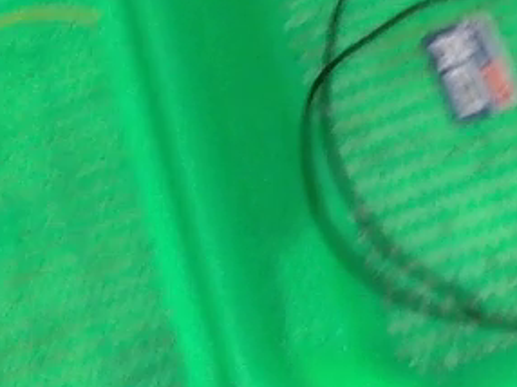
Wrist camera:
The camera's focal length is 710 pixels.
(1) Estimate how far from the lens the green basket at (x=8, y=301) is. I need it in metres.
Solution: approx. 0.364 m
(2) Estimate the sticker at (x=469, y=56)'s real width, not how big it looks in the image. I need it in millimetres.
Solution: approx. 34 mm
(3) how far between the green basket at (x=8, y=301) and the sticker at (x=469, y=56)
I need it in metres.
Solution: approx. 0.268 m
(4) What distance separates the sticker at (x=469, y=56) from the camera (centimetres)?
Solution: approx. 35.6 cm
